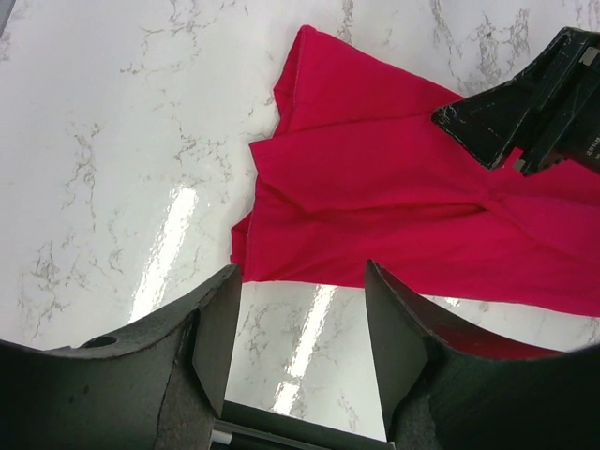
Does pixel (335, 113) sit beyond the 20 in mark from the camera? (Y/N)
N
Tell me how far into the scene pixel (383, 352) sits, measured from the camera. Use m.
0.11 m
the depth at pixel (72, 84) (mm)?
304 mm
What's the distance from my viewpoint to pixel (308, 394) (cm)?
36 cm
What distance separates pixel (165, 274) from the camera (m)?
0.33 m
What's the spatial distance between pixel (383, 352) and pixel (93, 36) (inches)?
14 in
